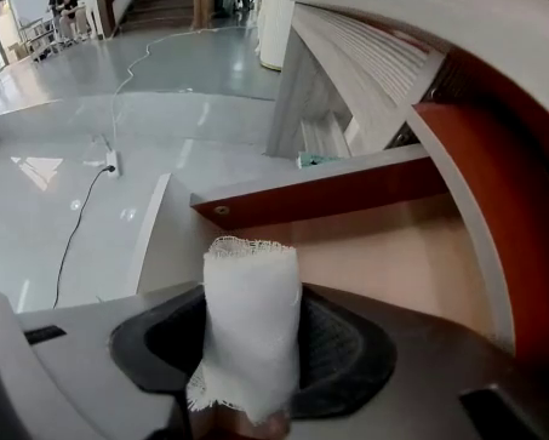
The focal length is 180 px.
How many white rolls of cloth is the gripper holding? The gripper is holding one white roll.
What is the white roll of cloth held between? The black gripper jaws
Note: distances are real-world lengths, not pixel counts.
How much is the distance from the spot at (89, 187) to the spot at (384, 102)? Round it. 1.12 meters
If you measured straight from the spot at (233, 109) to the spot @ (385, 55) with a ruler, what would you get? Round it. 0.84 meters
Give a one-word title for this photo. Gauze
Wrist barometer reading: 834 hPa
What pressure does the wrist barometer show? 834 hPa
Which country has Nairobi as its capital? Kenya
